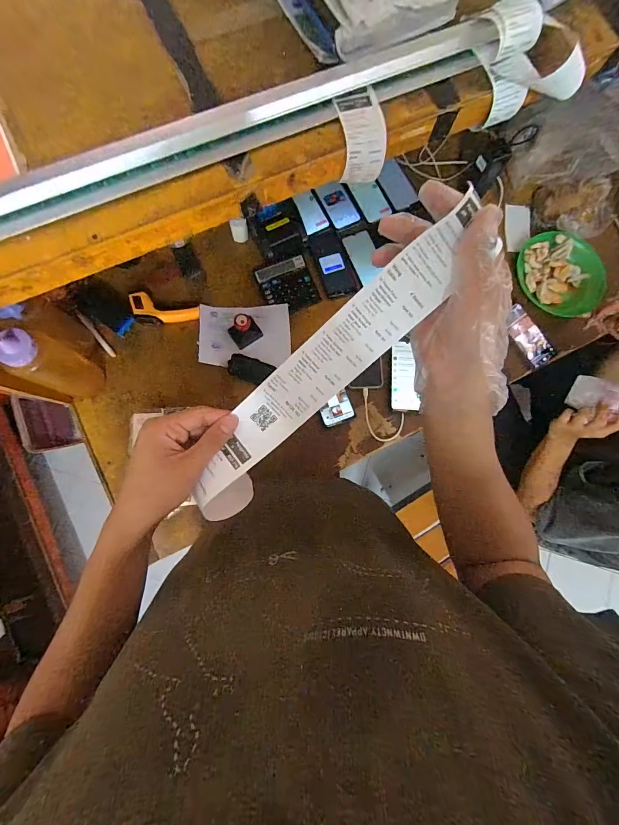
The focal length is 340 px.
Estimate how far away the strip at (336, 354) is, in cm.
31.7
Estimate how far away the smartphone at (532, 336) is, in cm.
83.0
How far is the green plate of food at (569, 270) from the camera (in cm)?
83.0
